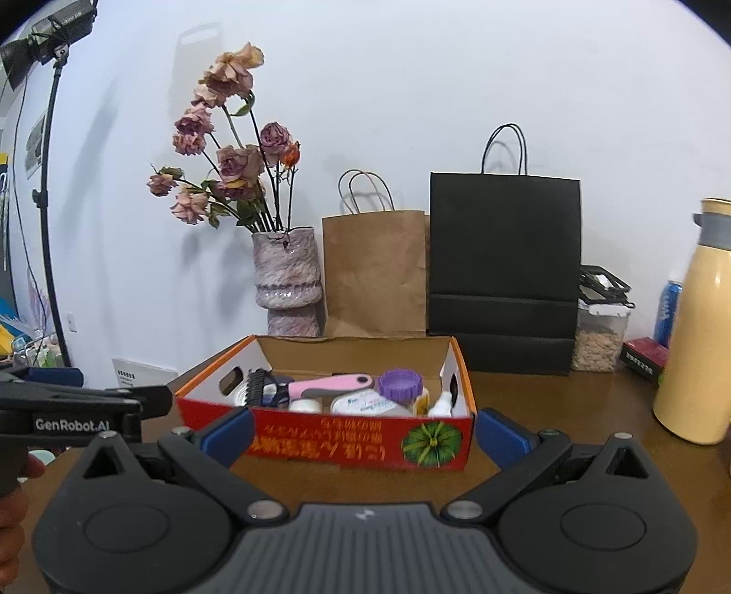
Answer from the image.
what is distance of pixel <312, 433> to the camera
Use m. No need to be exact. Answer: 0.33 meters
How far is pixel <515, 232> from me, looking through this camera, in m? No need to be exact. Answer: 0.48 meters
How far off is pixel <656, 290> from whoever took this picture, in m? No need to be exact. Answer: 0.51 meters
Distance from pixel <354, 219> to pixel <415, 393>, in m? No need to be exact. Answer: 0.37 meters
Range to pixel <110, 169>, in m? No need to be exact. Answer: 0.82 meters
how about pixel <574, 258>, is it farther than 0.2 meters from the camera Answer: Yes
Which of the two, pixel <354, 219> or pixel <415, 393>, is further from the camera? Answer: Pixel <354, 219>
